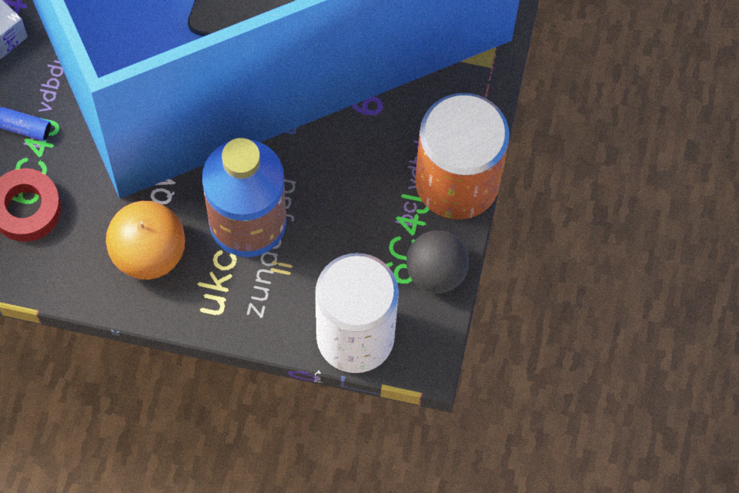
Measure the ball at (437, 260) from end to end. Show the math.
True size ≈ 5.3 cm
Edges: (437, 230), (437, 293)
Size in pixels = 293 - 230 = 63 px
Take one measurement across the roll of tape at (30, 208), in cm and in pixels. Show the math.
True size ≈ 6.3 cm
Edges: (30, 169), (30, 240)
Size in pixels = 240 - 169 = 71 px
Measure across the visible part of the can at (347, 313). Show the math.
True size ≈ 6.3 cm
Edges: (316, 313), (396, 313)
Size in pixels = 396 - 316 = 80 px
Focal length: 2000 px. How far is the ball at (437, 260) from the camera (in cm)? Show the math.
Distance = focal length × true size / size in pixels = 2000 × 5.3 / 63 = 168.3 cm
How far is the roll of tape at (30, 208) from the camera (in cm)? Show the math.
Distance = focal length × true size / size in pixels = 2000 × 6.3 / 71 = 177.5 cm
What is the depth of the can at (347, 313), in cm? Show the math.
Distance = focal length × true size / size in pixels = 2000 × 6.3 / 80 = 157.5 cm
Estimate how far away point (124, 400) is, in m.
2.352
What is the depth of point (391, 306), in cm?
158.9
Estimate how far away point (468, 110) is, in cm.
166.2
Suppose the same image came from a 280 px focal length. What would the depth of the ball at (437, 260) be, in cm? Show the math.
Distance = focal length × true size / size in pixels = 280 × 5.3 / 63 = 23.6 cm
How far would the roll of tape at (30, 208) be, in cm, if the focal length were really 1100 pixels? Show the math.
Distance = focal length × true size / size in pixels = 1100 × 6.3 / 71 = 97.6 cm
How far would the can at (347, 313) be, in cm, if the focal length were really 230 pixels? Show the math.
Distance = focal length × true size / size in pixels = 230 × 6.3 / 80 = 18.1 cm
